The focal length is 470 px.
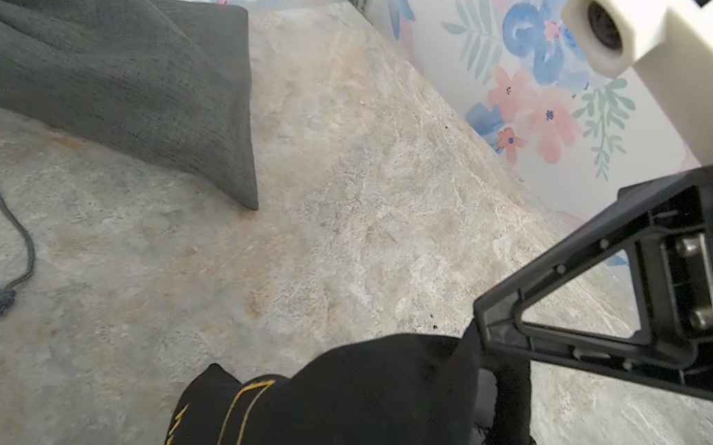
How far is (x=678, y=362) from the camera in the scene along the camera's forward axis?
0.133m

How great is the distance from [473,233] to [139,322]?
31.4cm

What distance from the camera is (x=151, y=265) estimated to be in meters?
0.362

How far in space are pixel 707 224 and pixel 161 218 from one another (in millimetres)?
361

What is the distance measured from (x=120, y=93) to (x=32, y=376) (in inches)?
6.79

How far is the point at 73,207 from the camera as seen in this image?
0.368 meters

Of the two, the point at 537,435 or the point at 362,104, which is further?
the point at 362,104

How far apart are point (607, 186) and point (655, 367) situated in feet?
1.642

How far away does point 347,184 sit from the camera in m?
0.471

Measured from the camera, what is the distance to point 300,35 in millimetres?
582

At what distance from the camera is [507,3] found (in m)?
0.576

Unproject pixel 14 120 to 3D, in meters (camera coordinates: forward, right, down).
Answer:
(0.394, -0.244, -0.070)

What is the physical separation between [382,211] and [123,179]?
0.704 feet

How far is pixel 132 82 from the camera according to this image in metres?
0.346

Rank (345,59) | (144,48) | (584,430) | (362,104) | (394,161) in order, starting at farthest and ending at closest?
(345,59) → (362,104) → (394,161) → (584,430) → (144,48)

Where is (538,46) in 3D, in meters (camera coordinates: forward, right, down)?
(0.567, 0.236, -0.212)

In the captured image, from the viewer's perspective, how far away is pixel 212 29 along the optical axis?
1.426 feet

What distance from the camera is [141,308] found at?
0.343m

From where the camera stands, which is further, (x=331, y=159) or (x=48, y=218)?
(x=331, y=159)

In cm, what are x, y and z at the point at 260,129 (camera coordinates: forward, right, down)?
(47.3, -8.7, -8.4)

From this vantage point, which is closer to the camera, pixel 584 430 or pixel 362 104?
pixel 584 430

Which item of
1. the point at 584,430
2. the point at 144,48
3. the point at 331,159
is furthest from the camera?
the point at 331,159

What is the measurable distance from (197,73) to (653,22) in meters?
0.312
